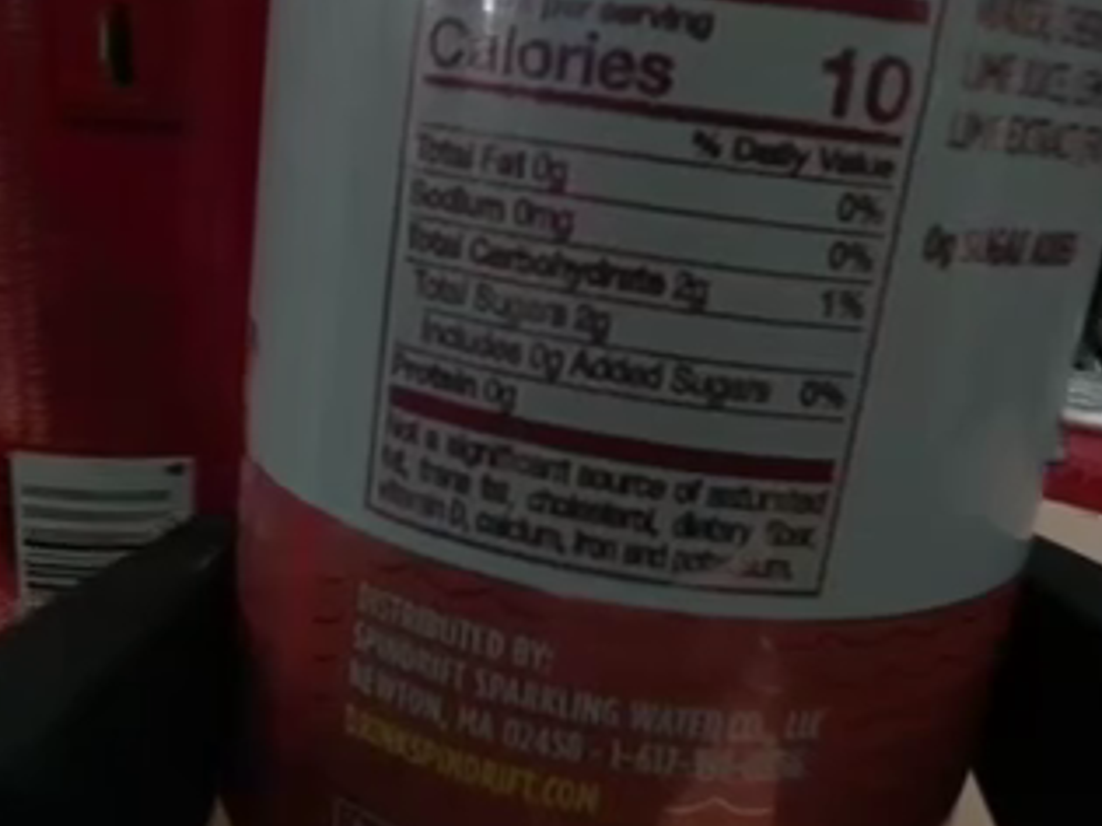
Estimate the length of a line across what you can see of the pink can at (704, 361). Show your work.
Physical size ≈ 5.9 cm
Endpoints: (252, 330), (1061, 387)
Size in the image = √((1061 - 252)² + (387 - 330)²) = 811 px
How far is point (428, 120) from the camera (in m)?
0.071
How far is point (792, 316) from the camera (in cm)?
6.9
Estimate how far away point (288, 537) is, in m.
0.082
